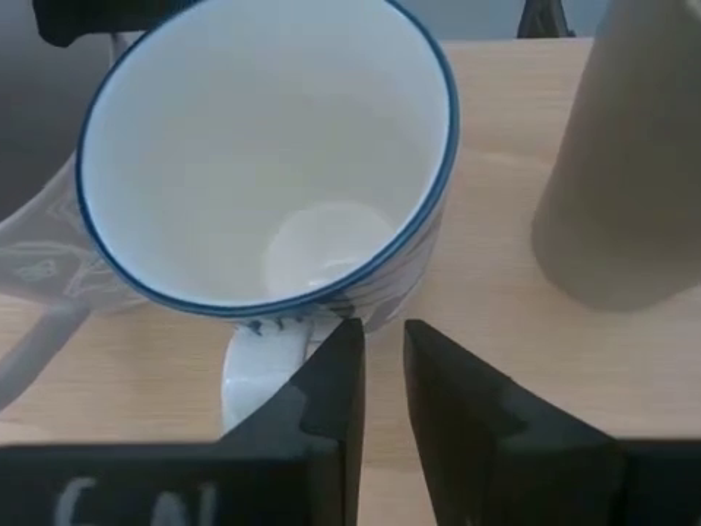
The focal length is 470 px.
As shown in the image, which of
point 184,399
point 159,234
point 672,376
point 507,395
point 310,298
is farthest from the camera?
point 184,399

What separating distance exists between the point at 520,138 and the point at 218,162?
136 millimetres

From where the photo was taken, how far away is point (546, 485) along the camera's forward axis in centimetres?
4.6

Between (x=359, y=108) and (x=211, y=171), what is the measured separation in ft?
0.147

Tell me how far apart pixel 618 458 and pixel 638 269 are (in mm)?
119

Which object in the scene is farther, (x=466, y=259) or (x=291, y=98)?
(x=466, y=259)

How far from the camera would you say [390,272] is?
95 mm

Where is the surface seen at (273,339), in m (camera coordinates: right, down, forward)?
(-0.015, 0.015, 0.096)

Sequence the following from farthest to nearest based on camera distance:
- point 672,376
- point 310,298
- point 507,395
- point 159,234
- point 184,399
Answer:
1. point 184,399
2. point 672,376
3. point 159,234
4. point 310,298
5. point 507,395

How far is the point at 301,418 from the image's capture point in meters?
0.061

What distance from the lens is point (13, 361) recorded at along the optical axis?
0.157m

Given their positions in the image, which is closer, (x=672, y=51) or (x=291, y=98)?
(x=672, y=51)

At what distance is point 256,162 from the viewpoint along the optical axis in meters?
0.143

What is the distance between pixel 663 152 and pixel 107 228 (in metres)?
0.112

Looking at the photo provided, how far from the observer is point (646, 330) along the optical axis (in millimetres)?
174

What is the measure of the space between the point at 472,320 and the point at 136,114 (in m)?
0.135

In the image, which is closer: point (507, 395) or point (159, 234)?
point (507, 395)

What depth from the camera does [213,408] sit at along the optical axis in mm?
189

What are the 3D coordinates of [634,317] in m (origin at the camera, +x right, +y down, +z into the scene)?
(0.106, 0.020, 0.176)

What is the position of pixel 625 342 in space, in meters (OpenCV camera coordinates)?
(0.101, 0.029, 0.174)

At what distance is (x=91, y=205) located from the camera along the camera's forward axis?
104 millimetres

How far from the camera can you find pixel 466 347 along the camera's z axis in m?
0.182
